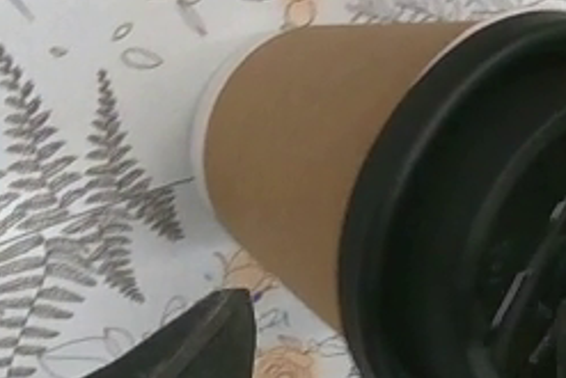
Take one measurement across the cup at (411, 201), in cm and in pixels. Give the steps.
True span ≈ 6.7 cm
Edges: (340, 330), (515, 16)
Span in the image = sqrt((515 - 340)^2 + (330 - 16)^2) = 359 px
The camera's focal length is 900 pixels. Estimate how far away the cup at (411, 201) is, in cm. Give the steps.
Depth = focal length * true span / span in the image = 900 * 6.7 / 359 = 16.8 cm
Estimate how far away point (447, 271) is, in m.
0.15
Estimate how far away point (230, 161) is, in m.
0.21
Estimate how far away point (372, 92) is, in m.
0.17
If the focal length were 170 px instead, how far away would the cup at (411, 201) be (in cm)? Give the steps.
Depth = focal length * true span / span in the image = 170 * 6.7 / 359 = 3.2 cm
